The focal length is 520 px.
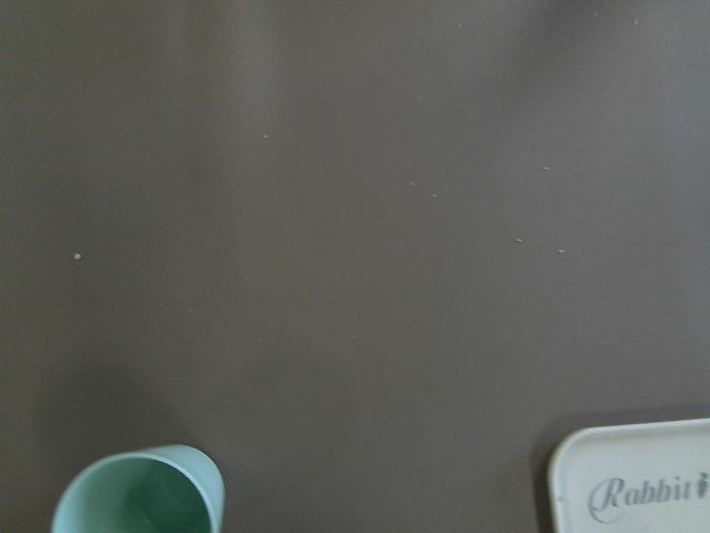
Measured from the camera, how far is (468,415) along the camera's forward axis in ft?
1.13

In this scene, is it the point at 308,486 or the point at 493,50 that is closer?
the point at 308,486

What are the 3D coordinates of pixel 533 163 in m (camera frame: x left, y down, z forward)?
(-0.130, -0.077, 0.378)

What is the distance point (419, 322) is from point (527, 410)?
9.3 cm

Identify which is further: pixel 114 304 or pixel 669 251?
pixel 669 251

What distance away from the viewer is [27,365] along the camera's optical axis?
1.073ft

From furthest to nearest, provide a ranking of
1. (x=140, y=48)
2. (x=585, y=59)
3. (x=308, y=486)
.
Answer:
(x=585, y=59) → (x=140, y=48) → (x=308, y=486)

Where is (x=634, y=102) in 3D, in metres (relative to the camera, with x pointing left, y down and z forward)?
(-0.212, -0.127, 0.393)

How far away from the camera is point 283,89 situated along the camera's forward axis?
37.0 cm

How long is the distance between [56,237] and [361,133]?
218 millimetres

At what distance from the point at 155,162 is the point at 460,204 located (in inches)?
8.44

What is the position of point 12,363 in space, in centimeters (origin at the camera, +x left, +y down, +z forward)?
(21.8, 6.0, 32.6)

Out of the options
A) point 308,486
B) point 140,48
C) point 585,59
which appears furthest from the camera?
point 585,59

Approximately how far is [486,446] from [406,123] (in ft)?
0.76

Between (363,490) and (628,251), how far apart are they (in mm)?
251

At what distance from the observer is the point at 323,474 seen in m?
0.33

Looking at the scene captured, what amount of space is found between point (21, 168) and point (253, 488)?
0.26 meters

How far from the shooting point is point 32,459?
0.32 meters

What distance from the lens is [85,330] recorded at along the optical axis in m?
0.33

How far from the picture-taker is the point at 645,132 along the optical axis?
0.39m

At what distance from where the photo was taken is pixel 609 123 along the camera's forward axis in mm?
388

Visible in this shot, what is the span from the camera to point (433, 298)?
356mm

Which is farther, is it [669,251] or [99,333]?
[669,251]
